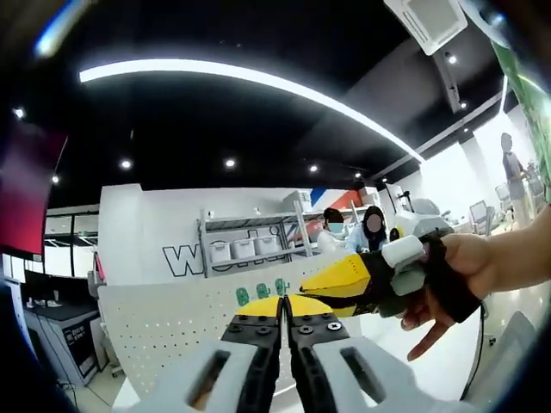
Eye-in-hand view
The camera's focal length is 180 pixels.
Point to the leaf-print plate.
No leaf-print plate in view, so I can't say.
